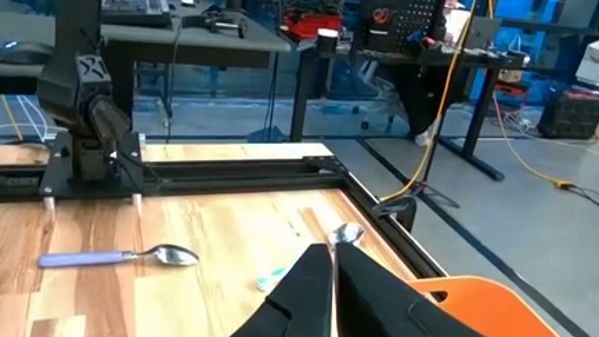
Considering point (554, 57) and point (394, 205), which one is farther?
point (554, 57)

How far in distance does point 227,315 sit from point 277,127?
2.829 metres

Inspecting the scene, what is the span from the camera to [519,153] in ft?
11.923

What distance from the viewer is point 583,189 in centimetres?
311.9

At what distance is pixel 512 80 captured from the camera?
404.0cm

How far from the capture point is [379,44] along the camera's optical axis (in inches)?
89.31

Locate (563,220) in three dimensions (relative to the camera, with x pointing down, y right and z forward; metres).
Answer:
(0.311, 1.575, 2.680)

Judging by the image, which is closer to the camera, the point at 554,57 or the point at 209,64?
the point at 209,64

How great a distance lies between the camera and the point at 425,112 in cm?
336.9

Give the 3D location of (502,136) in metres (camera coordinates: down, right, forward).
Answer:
(-0.279, 1.757, 3.916)

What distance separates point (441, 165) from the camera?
10.512ft

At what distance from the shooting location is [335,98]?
382.5cm

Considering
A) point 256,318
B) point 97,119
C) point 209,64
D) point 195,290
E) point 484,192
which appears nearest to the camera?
point 256,318

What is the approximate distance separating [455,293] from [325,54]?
6.722 ft

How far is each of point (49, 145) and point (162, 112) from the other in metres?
2.622

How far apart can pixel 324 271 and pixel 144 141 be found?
75.9cm

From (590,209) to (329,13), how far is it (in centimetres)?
205.4

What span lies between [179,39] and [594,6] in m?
5.221

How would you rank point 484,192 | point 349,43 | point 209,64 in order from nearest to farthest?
point 209,64, point 349,43, point 484,192

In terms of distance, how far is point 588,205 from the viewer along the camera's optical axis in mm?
2910

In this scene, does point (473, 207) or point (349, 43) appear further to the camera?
point (473, 207)

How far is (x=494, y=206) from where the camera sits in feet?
8.948

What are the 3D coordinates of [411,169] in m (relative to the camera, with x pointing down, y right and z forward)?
(0.007, 0.754, 3.041)
